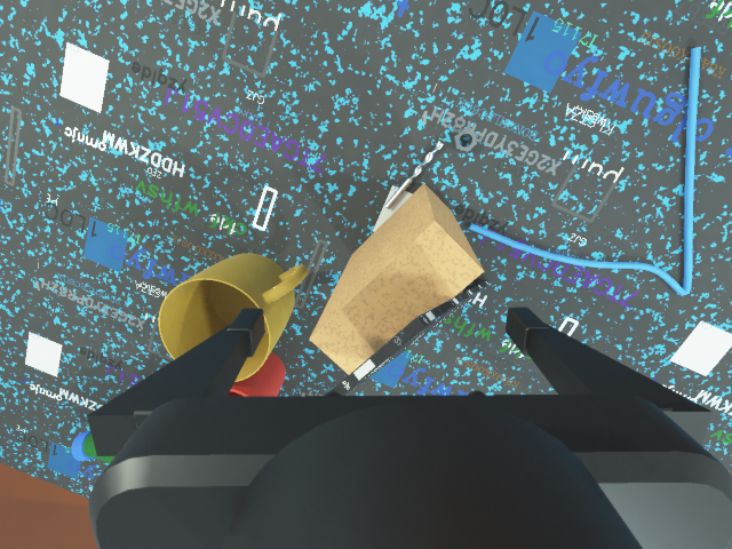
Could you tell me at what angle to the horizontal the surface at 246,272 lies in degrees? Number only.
88

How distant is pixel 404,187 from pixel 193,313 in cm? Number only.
22.4

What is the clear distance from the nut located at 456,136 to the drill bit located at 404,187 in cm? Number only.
1.0

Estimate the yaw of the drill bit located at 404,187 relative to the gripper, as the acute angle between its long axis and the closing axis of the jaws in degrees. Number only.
51

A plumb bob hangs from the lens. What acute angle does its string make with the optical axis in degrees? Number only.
20

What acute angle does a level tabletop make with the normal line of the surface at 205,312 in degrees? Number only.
4

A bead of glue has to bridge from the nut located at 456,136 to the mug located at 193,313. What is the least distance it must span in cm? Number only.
15.9

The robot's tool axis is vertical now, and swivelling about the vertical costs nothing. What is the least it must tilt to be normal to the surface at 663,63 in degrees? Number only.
0

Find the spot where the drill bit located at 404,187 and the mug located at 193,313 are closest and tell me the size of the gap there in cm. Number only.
8.7

